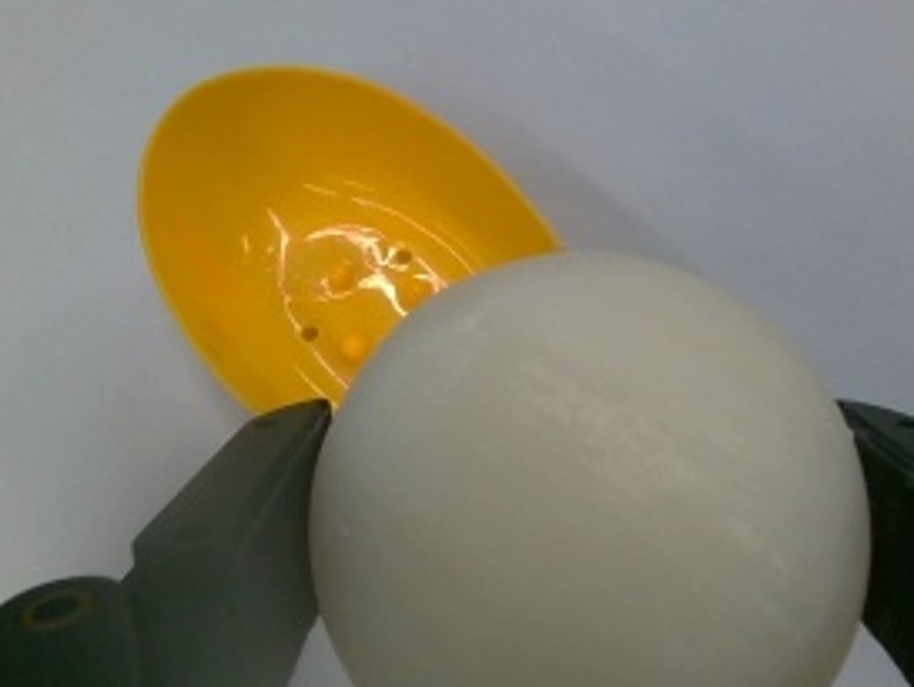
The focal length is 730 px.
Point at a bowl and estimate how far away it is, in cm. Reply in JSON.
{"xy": [292, 236], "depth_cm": 18.3}
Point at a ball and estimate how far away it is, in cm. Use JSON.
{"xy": [594, 517], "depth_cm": 7.2}
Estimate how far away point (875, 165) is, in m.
0.215
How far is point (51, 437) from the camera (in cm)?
21.2
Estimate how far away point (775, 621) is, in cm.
7.3
